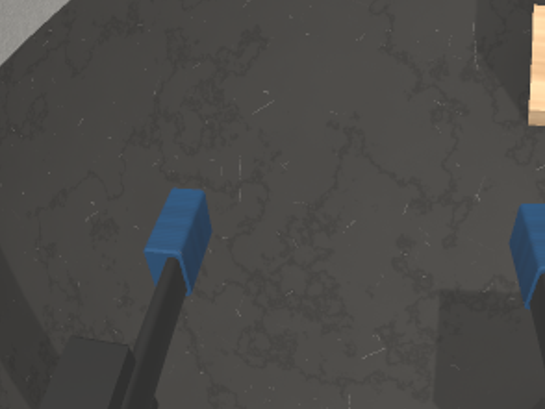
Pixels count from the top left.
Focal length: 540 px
Input: please estimate depth for point (167, 158)
A. 23.5 cm
B. 59.1 cm
C. 93.7 cm
D. 37.3 cm
Output: D. 37.3 cm
Input: Camera-to-point (212, 245) range?
A. 18.6 cm
B. 67.6 cm
C. 35.5 cm
Output: C. 35.5 cm
Input: Say which is nearer to the lens: point (455, 272) or point (277, 80).
A. point (455, 272)
B. point (277, 80)
Output: A. point (455, 272)
Input: Where along the depth axis is point (453, 13), counting from the camera?
A. 117.6 cm
B. 45.9 cm
C. 73.5 cm
D. 28.7 cm
Output: D. 28.7 cm
Input: Based on this photo, what's the distance between point (455, 272) and point (453, 13)?
A. 22.0 cm
B. 15.1 cm
Output: B. 15.1 cm
Input: Give me the depth of point (506, 406).
A. 8.3 cm
B. 18.2 cm
C. 27.0 cm
D. 12.3 cm
Output: C. 27.0 cm
